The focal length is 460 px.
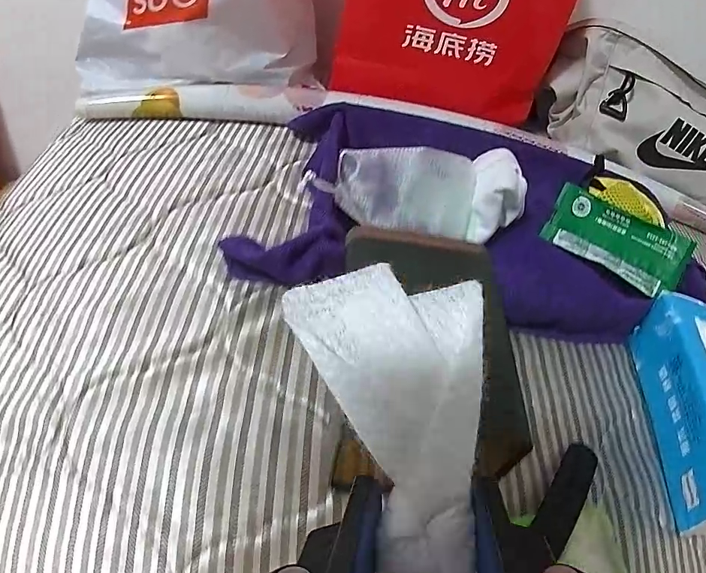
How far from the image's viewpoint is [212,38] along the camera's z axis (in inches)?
14.60

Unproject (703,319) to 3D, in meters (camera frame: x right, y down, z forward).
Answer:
(0.236, 0.012, 0.249)

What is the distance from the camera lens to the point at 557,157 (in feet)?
1.373

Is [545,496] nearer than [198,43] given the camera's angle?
Yes

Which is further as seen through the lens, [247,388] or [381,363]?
[247,388]

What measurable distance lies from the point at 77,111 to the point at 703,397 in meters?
0.581

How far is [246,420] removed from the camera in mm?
222

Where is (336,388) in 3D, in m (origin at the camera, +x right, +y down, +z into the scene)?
(-0.004, 0.025, 0.112)

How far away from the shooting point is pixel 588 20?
43.0 centimetres

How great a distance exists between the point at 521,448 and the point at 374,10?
42.9 centimetres

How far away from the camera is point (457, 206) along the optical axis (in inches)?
12.99

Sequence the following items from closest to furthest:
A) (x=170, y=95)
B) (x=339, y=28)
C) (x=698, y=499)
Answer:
1. (x=698, y=499)
2. (x=170, y=95)
3. (x=339, y=28)

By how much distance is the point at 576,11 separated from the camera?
0.475 meters

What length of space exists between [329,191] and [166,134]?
8.42 inches

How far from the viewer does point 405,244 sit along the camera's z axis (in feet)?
0.770

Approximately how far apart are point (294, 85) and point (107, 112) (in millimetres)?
193

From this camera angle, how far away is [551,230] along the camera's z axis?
362 millimetres

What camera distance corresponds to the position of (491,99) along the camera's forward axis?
0.472 metres

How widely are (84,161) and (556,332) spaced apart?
1.378 feet

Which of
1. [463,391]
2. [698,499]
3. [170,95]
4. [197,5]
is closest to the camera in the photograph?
[463,391]

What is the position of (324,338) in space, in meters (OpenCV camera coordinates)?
(-0.007, 0.013, 0.116)

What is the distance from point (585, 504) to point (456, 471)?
0.142 metres

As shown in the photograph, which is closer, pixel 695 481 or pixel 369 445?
pixel 369 445
